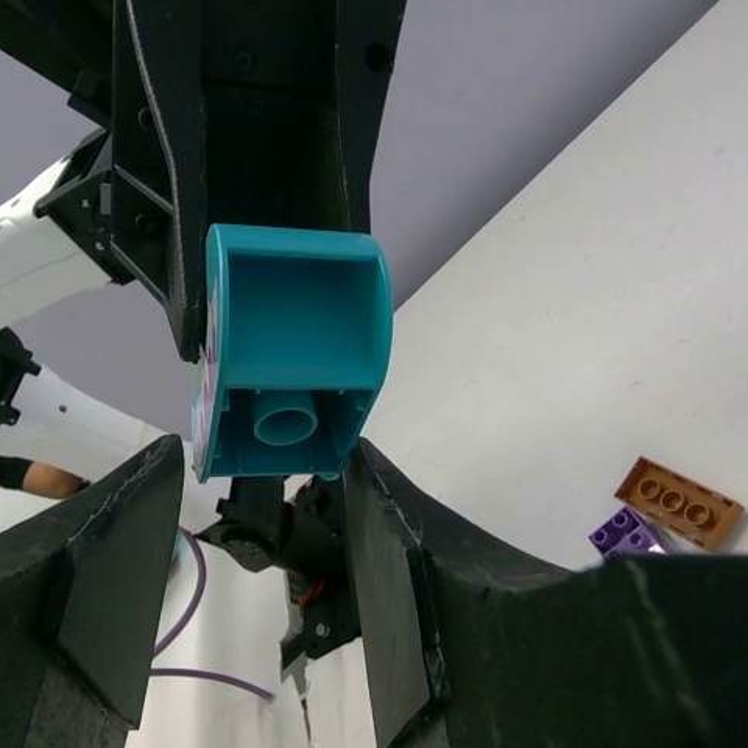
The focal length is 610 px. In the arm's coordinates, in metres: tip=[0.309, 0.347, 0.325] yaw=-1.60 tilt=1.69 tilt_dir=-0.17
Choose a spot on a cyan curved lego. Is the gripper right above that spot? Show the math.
Cyan curved lego: pixel (289, 345)
Spot straight below the gripper: right of the picture
Error right in the picture ≈ 0.036 m, after correcting for the viewing angle (in raw pixels, the point is left of the landing spot)
Error up in the picture ≈ -0.015 m
Picture right, in the arm's axes = (cos(yaw), sin(yaw)) = (cos(-1.60), sin(-1.60)) = (-0.029, -1.000)
Picture up, in the arm's axes = (-sin(yaw), cos(yaw)) = (1.000, -0.029)
Move = error right * picture right + error up * picture up = 0.036 * (-0.029, -1.000) + (-0.015) * (1.000, -0.029) = (-0.016, -0.036) m
New position = tip + move = (0.309, 0.347) + (-0.016, -0.036) = (0.293, 0.311) m
Distance to move = sqrt((-0.016)^2 + (-0.036)^2) = 0.039 m
Lined up (within 0.02 m)? 0.039 >= 0.02, so no
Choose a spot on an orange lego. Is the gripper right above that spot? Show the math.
Orange lego: pixel (675, 497)
Spot straight below the gripper: right of the picture
Error right in the picture ≈ 0.007 m, after correcting for the viewing angle (in raw pixels, the point is left of the landing spot)
Error up in the picture ≈ 0.127 m
Picture right, in the arm's axes = (cos(yaw), sin(yaw)) = (cos(-1.60), sin(-1.60)) = (-0.029, -1.000)
Picture up, in the arm's axes = (-sin(yaw), cos(yaw)) = (1.000, -0.029)
Move = error right * picture right + error up * picture up = 0.007 * (-0.029, -1.000) + 0.127 * (1.000, -0.029) = (0.127, -0.011) m
New position = tip + move = (0.309, 0.347) + (0.127, -0.011) = (0.436, 0.336) m
Distance to move = sqrt(0.127^2 + (-0.011)^2) = 0.127 m
Lined up (within 0.02 m)? 0.127 >= 0.02, so no
